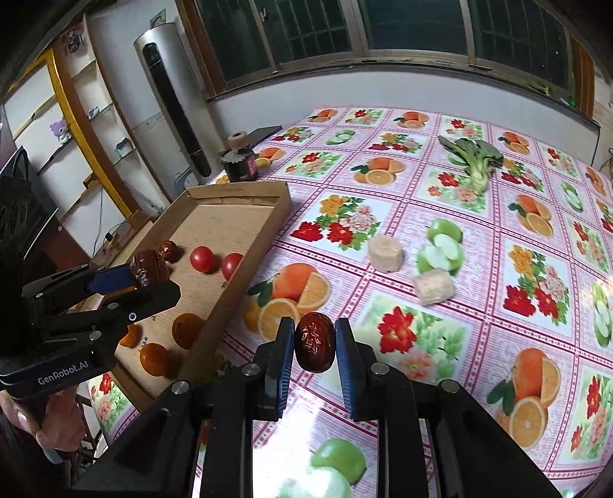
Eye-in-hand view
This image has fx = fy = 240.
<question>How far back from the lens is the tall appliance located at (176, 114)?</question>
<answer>approx. 1303 millimeters</answer>
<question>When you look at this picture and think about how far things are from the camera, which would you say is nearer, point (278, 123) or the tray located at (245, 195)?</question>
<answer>the tray located at (245, 195)</answer>
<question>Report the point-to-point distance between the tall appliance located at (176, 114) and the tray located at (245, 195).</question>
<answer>approx. 1698 millimeters</answer>
